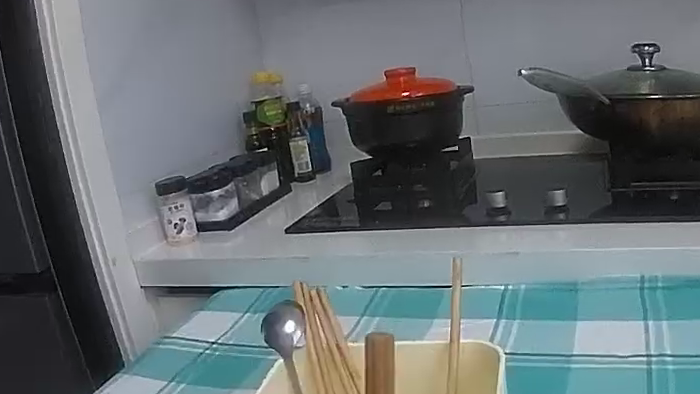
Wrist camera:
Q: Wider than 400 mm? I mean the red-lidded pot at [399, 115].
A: No.
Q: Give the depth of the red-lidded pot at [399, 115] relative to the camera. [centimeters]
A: Its depth is about 97.2 cm.
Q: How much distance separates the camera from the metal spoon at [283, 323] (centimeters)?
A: 44.6 cm, roughly.
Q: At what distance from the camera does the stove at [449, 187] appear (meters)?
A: About 1.001 m.
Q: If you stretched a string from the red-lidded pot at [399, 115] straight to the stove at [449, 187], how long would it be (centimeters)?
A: 14.4 cm or so.
